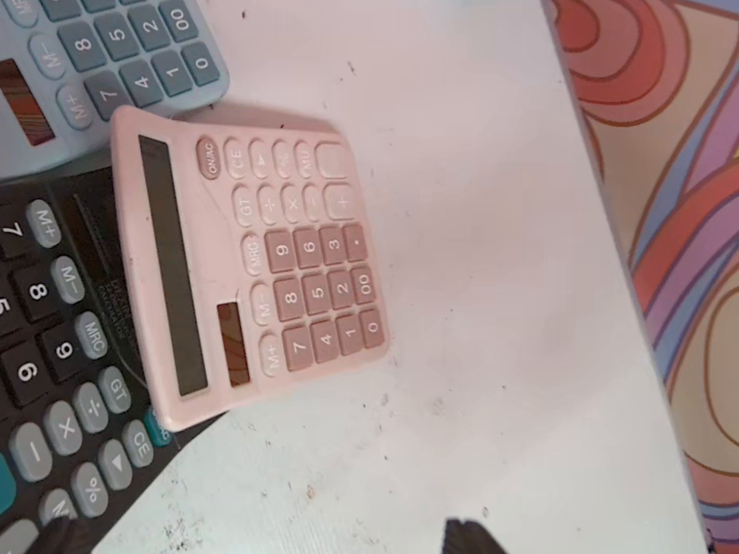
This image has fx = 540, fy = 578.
If you stretched a string from the spot at pixel (92,418) straight to the spot at pixel (25,211), how long would it be (inches)?

2.9

Is the gap between the camera and the spot at pixel (340,221) smaller than 20 inches? Return a boolean.

True

If you stretched a string from the spot at pixel (340,221) straight to the spot at pixel (482,211), how long would it be (inches)?

4.9

Depth of the spot at pixel (574,452) from the viewer (inches)?

16.0

Determine whether the spot at pixel (503,45) or the spot at pixel (92,418) is closer to the camera.

spot at pixel (92,418)

